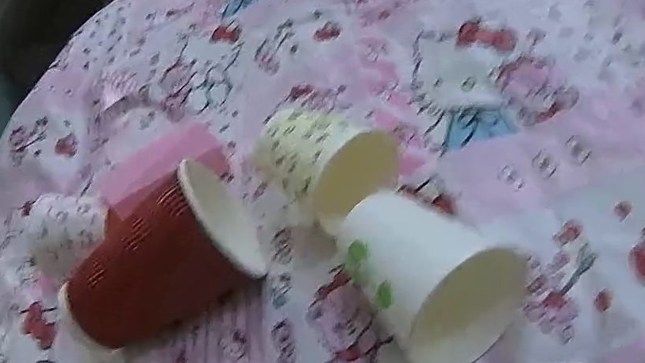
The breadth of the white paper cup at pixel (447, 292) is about 2.3 inches.
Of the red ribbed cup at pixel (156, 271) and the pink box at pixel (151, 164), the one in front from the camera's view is the red ribbed cup.
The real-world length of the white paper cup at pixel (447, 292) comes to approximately 3.7 inches.
